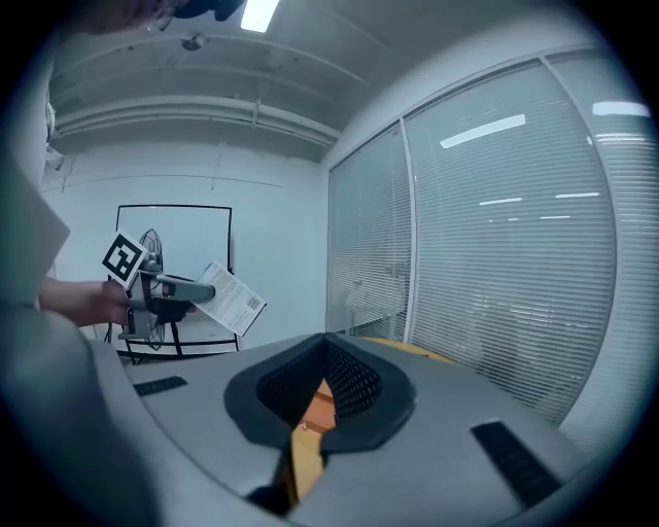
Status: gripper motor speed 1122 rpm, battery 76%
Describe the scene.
This is a wide fisheye view of an indoor room with pale walls, a whiteboard and large glass panels with blinds. A hand at the left holds a device with a black-and-white square marker, near a white item with printed text. A grey and black gripper fills the foreground.
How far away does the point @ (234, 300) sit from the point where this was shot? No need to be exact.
26 centimetres.
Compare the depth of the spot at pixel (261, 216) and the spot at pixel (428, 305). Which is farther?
The spot at pixel (261, 216).
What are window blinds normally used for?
They are used to control light and give privacy.
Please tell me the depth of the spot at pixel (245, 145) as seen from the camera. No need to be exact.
156 centimetres.
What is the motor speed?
The gripper motor speed is 1122 rpm.
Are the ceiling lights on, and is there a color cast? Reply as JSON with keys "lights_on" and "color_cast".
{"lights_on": true, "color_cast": "bluish"}
